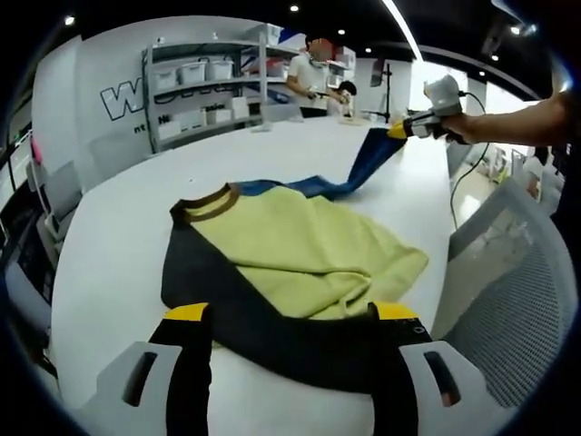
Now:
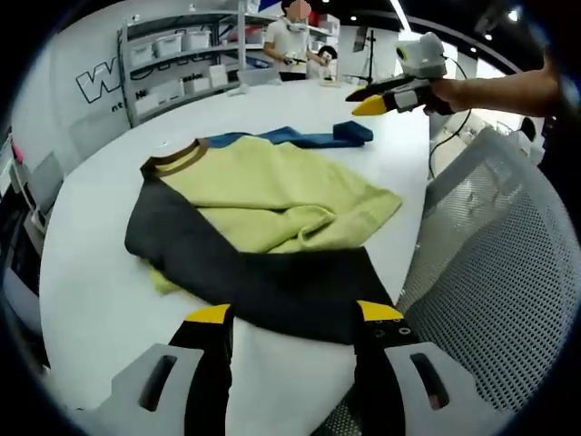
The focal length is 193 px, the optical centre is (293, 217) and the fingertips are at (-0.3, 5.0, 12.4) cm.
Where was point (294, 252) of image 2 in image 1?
[336, 319]
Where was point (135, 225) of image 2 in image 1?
[171, 277]
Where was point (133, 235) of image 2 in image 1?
[171, 289]
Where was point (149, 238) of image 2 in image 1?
[188, 293]
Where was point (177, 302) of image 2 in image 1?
[219, 358]
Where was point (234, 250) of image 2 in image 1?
[278, 313]
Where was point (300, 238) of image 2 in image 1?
[342, 306]
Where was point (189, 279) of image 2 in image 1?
[229, 336]
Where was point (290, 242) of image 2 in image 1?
[332, 309]
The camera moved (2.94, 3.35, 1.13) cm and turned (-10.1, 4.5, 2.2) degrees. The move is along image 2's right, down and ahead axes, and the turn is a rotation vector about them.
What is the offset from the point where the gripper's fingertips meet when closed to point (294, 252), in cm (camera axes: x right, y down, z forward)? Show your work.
In image 1: (336, 319)
Lens distortion: too large to triangulate
Depth ~ 16.8 cm
Right of the camera = (x - centre x) * depth / focal length = (294 - 293) * 16.8 / 193 = 0.1 cm
Down from the camera = (y - centre y) * depth / focal length = (252 - 217) * 16.8 / 193 = 3.0 cm
From the fingertips = (right, down, depth) - fingertips = (0.1, 3.0, 16.8) - (-0.3, 5.0, 12.4) = (0.4, -2.0, 4.4) cm
Would closing now pinch that exact spot? no
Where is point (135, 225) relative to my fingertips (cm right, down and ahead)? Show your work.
In image 1: (171, 277)
Lens distortion: too large to triangulate
Depth ~ 16.8 cm
Right of the camera ~ -18.4 cm
Down from the camera ~ 1.0 cm
From the fingertips = (right, down, depth) - fingertips = (-18.4, 1.0, 16.8) - (-0.3, 5.0, 12.4) = (-18.1, -4.0, 4.4) cm
Would closing now pinch that exact spot? no
